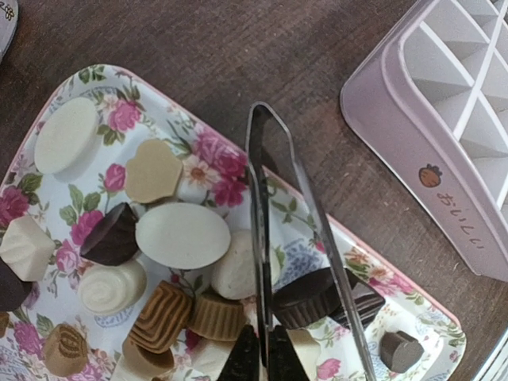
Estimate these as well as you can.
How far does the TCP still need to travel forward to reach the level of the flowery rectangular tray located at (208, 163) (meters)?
0.053 meters along the approach axis.
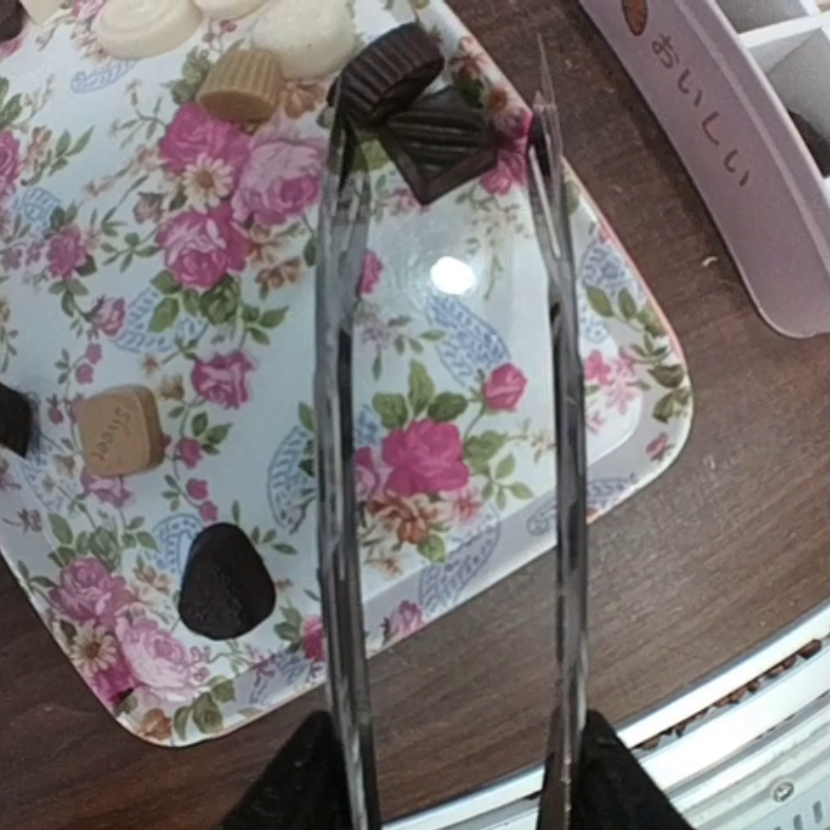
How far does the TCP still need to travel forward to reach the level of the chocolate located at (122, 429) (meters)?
0.079 meters along the approach axis.
